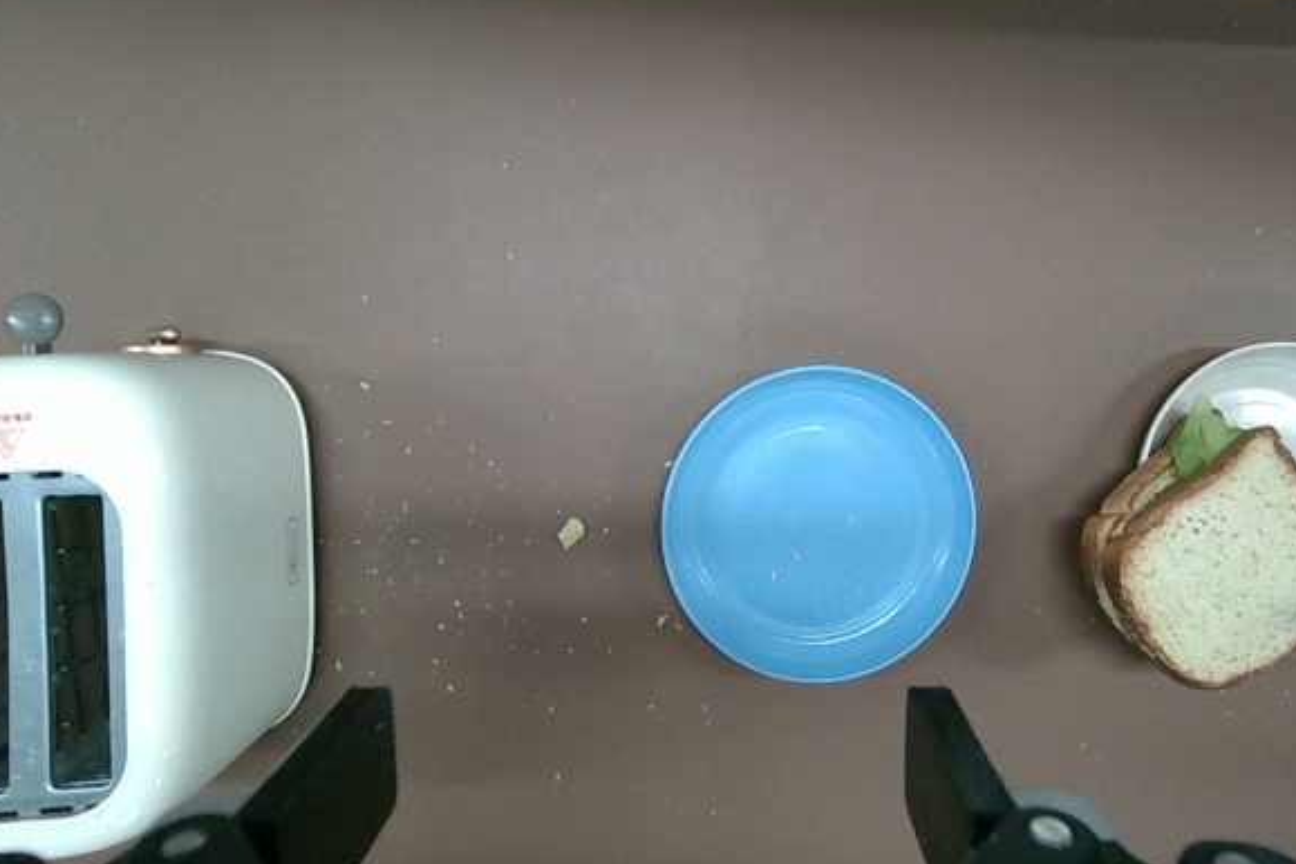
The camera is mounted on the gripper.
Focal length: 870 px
- To get the sandwich out of the picture by the shortest sideways route, do I slide it left or right?
- right
- If air were blown at the sandwich from the outside inward toward the photo's middle, which way would the sandwich be pushed, right or left?
- left
